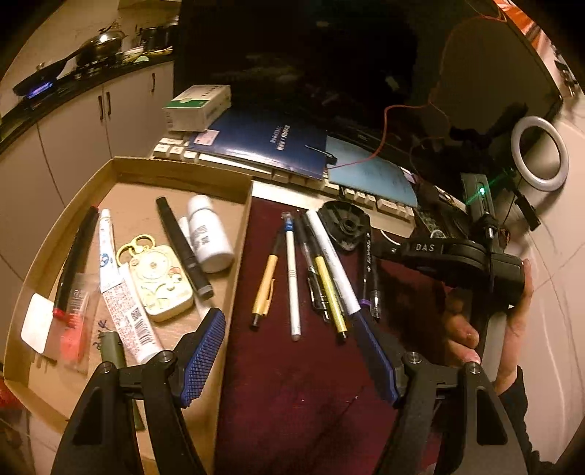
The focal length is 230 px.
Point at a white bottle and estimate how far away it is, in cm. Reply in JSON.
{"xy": [210, 233], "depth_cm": 19.0}
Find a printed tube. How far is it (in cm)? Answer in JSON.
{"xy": [121, 292], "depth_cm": 14.9}
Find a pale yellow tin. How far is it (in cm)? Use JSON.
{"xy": [161, 281], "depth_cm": 16.2}
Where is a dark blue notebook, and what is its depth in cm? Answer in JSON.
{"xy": [263, 142], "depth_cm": 29.4}
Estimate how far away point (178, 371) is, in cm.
6.6
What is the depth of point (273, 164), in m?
0.28
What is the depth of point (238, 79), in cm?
28.6
